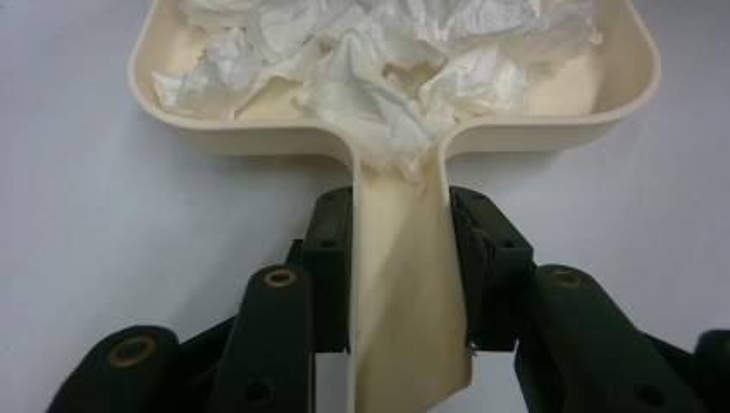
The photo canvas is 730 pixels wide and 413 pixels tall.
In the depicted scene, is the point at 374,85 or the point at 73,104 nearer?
the point at 374,85

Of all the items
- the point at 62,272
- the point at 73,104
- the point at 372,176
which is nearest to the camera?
the point at 372,176

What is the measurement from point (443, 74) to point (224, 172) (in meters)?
0.088

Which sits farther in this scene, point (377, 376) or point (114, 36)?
point (114, 36)

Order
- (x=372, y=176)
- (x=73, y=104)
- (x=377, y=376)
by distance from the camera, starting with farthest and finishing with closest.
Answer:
(x=73, y=104) → (x=372, y=176) → (x=377, y=376)

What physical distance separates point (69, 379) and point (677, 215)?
7.19 inches

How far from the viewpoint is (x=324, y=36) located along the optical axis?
12.5cm

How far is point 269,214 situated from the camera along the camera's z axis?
5.48 inches

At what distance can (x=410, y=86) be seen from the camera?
0.119 metres

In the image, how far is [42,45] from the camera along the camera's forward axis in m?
0.162

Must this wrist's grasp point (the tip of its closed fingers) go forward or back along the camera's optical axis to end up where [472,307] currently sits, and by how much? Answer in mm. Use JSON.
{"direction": "back", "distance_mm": 36}

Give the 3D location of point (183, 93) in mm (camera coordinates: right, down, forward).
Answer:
(-54, -34, 111)

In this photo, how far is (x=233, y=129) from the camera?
9.8cm

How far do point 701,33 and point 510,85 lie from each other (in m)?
0.117

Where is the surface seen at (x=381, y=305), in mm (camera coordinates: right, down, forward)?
(4, 24, 91)

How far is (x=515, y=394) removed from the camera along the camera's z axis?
122 millimetres

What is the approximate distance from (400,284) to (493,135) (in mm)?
49

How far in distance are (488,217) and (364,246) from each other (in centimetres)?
3.3

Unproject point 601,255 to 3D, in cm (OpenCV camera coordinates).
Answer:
(8.6, 1.8, 13.5)

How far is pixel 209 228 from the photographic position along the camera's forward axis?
13.8 centimetres

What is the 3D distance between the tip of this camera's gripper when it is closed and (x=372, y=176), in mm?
19

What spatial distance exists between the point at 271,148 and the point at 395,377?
0.073 meters

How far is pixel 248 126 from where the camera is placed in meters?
0.098

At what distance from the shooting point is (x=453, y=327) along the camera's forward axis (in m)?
0.085

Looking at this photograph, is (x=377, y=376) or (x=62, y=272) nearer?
(x=377, y=376)

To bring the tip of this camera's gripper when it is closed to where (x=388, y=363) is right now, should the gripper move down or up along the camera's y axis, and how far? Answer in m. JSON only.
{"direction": "down", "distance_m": 0.029}

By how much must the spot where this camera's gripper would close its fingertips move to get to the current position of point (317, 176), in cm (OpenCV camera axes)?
(-2.8, -1.9, 3.0)
